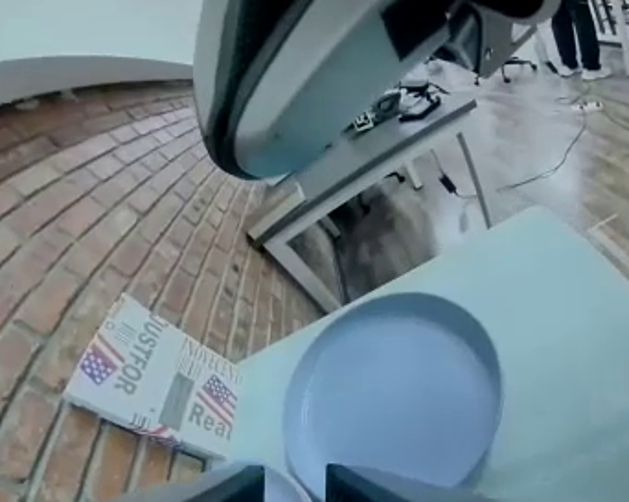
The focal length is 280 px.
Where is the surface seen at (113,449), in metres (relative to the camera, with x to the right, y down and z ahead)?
(-0.276, 0.251, 0.256)

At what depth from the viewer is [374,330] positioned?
37.1cm

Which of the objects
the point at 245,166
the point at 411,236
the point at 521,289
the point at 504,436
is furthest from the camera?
the point at 411,236

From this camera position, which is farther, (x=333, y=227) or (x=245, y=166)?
(x=333, y=227)

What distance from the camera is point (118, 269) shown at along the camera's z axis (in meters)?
0.463

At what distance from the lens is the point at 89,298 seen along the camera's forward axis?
375mm

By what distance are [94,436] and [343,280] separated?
1608mm

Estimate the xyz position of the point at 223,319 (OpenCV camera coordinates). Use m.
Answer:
(-0.218, 0.156, 0.631)

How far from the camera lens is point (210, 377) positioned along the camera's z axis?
422mm

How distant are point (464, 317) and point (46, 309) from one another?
1.817 ft

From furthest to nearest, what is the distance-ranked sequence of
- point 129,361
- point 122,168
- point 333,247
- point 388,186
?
point 388,186 → point 333,247 → point 122,168 → point 129,361

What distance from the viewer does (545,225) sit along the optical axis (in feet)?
1.103

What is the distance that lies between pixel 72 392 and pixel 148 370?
0.374ft

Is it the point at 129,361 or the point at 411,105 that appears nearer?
the point at 129,361

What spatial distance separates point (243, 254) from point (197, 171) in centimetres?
35.4

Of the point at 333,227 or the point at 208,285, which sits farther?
the point at 333,227

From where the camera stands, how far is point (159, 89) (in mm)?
1130

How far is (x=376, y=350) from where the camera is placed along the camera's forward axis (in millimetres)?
351

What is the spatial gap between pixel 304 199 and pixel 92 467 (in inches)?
34.73

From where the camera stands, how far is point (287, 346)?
47.0 cm

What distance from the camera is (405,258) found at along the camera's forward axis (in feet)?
5.434

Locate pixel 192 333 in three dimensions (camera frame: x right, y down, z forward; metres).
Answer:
(-0.252, 0.161, 0.522)

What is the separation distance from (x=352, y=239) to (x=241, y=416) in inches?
70.92
